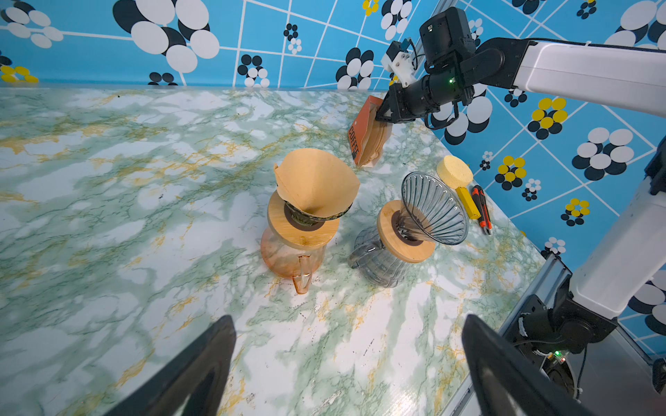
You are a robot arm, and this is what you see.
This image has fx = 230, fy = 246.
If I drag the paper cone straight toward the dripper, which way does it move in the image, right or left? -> Right.
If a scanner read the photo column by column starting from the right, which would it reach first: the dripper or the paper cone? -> The dripper.
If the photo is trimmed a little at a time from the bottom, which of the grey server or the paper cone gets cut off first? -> The grey server.
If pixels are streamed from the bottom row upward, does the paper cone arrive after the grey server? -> Yes.
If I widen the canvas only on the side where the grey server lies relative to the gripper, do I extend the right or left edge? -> Right.
